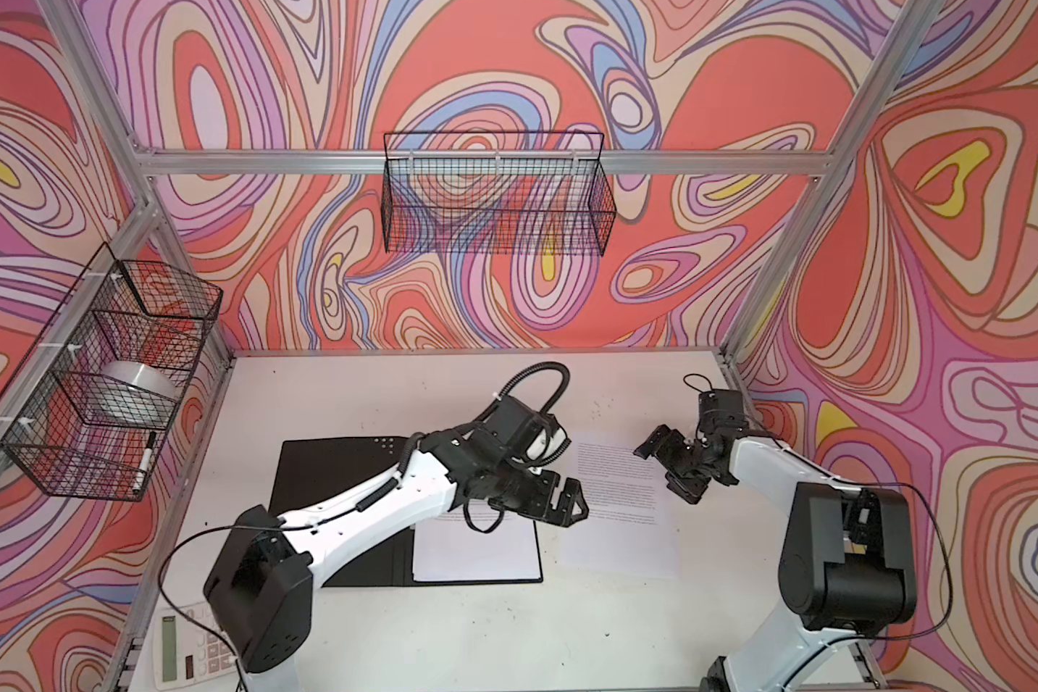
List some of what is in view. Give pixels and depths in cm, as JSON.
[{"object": "white tape roll in basket", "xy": [143, 376], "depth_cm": 73.9}]
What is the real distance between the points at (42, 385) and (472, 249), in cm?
76.4
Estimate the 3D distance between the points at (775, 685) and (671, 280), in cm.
80.9
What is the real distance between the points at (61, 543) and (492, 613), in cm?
64.5
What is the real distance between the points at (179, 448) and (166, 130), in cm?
58.5
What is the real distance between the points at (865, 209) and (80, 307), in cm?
122.8
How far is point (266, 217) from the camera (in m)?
1.017
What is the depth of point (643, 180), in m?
0.984
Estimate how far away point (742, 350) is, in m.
1.254
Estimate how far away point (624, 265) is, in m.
1.123
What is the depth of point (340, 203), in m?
1.003
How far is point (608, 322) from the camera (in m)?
1.232
